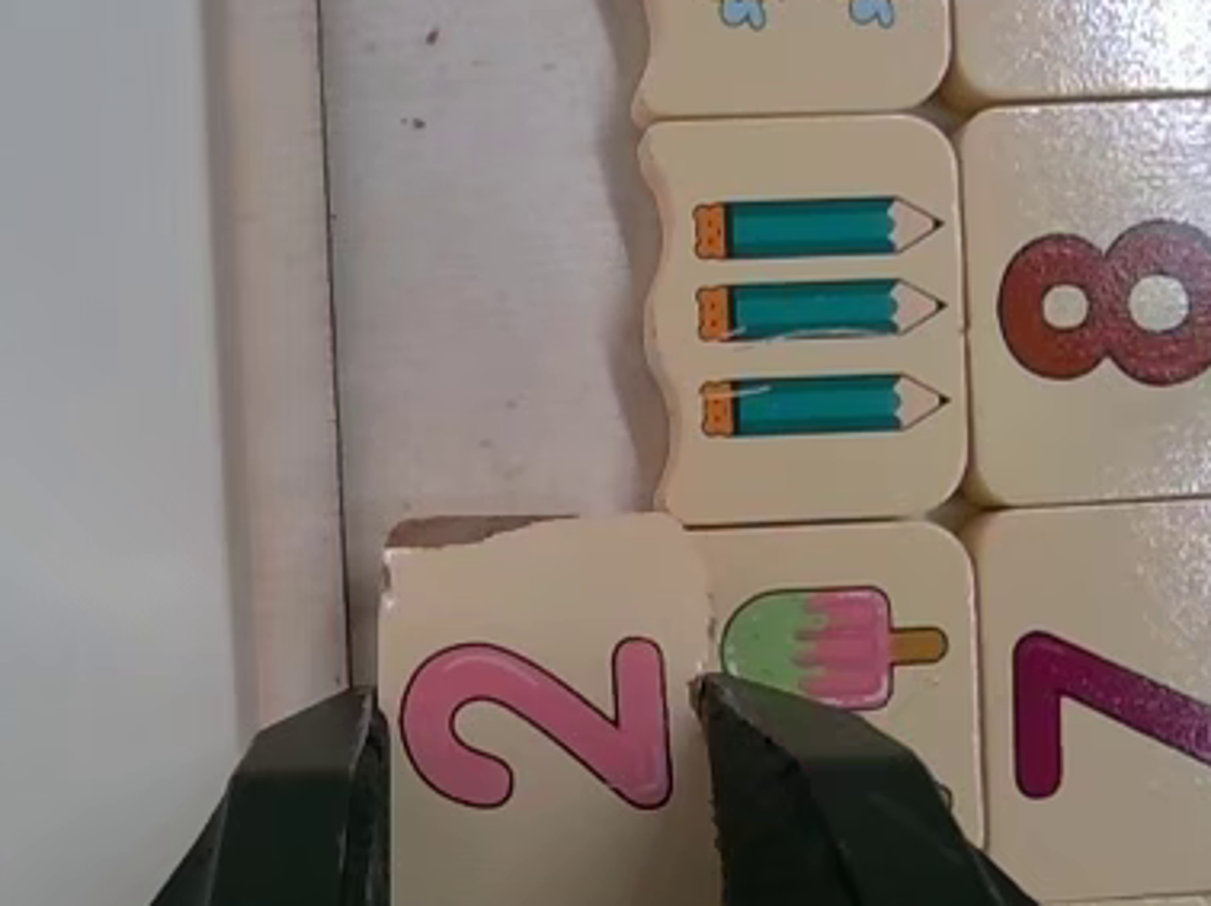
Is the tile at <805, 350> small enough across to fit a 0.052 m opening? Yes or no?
yes

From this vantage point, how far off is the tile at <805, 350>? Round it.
0.11 m

